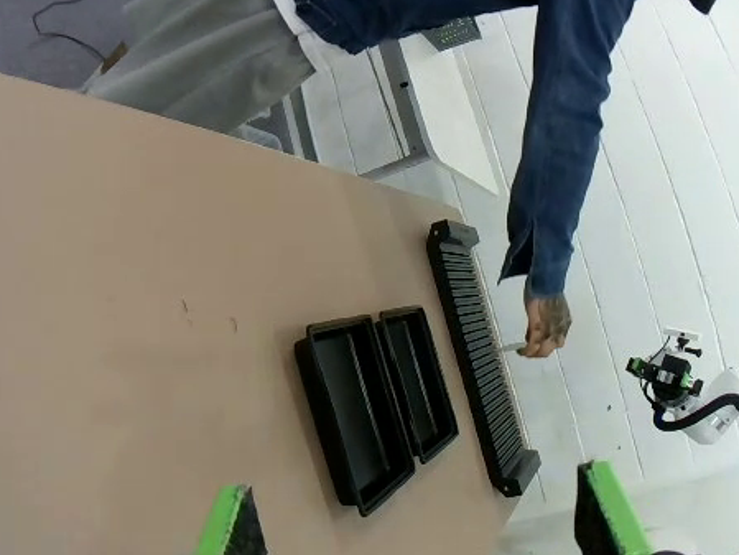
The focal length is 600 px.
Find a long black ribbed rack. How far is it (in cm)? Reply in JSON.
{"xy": [511, 463], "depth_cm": 100.8}
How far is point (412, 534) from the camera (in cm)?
66.6
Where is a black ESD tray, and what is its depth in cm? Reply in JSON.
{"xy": [339, 356], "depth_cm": 63.6}
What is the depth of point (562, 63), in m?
0.706
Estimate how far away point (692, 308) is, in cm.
188.9
